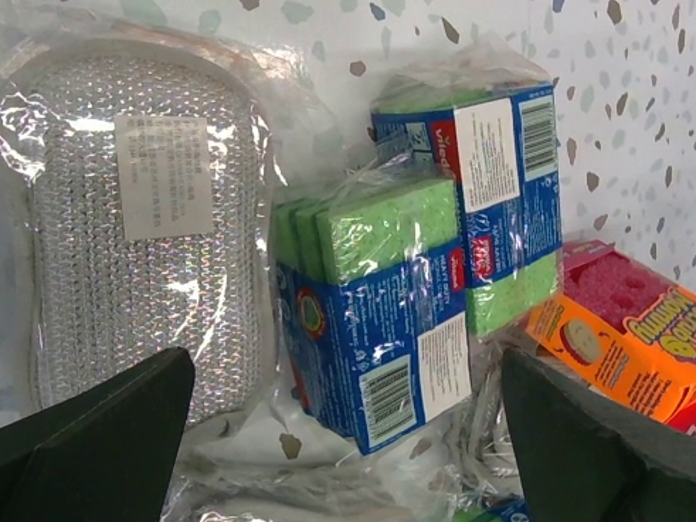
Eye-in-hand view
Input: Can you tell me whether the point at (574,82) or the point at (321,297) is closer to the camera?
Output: point at (321,297)
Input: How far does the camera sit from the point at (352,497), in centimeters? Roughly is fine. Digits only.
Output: 27
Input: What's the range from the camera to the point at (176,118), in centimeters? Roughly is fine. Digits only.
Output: 19
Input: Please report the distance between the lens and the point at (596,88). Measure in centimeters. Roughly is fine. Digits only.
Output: 41
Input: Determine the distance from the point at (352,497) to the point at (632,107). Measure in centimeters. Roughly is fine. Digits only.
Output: 38
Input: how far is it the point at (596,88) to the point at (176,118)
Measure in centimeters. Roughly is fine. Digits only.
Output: 34
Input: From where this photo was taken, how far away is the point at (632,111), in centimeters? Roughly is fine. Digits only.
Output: 45
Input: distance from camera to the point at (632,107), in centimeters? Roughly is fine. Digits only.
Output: 45
